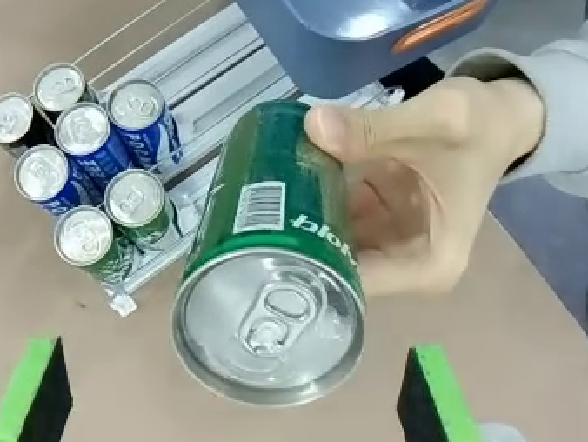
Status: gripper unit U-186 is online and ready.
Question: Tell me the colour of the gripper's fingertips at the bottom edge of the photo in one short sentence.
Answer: The gripper's fingertips are bright green and black.

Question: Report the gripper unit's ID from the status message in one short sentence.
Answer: The gripper unit's ID is U-186.

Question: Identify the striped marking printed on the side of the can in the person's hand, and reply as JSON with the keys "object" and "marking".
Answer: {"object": "can in hand", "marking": "barcode"}

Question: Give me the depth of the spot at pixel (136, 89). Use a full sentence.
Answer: The camera is separated from the spot at pixel (136, 89) by 541 mm.

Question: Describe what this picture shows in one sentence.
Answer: A hand holds a drink can above a brown surface, with a group of other cans standing by a white rack and part of a blue container at the top.

